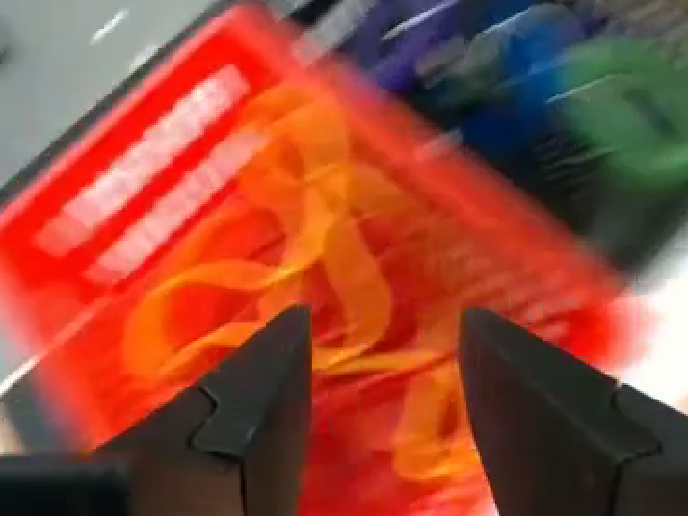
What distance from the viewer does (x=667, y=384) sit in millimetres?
184

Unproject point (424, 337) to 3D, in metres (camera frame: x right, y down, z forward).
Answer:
(0.024, 0.024, 0.192)

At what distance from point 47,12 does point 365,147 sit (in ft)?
6.38

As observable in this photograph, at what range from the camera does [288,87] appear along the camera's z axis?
199mm

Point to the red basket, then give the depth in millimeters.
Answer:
[288,264], 203 millimeters

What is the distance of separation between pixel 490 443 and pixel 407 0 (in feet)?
0.56

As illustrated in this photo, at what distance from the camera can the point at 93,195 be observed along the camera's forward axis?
0.654ft

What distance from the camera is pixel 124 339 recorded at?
0.20m

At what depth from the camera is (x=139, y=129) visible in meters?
0.20

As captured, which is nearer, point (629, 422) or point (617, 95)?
point (629, 422)

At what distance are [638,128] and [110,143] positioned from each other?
163 mm

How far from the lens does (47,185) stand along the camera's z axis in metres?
0.19

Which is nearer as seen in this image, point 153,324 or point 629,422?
point 629,422

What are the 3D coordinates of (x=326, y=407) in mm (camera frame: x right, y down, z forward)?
(-5, 45, 192)

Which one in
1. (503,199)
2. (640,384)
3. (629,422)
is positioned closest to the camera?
(629,422)

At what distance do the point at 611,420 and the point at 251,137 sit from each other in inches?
6.88

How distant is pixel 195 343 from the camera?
0.21 meters

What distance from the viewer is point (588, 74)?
0.664 feet
